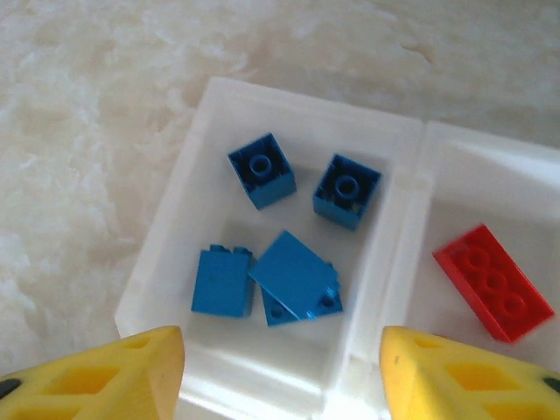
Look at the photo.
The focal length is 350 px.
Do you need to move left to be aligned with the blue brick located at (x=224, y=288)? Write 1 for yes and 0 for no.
1

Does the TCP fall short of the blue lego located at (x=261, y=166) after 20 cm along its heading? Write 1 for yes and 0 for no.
0

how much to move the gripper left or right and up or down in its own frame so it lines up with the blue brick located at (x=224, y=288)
3 cm to the left and 6 cm down.

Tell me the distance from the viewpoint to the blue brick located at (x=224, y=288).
21 cm.

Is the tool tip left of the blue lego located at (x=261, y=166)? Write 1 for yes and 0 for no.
0

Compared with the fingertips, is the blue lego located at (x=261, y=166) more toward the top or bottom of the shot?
Top.

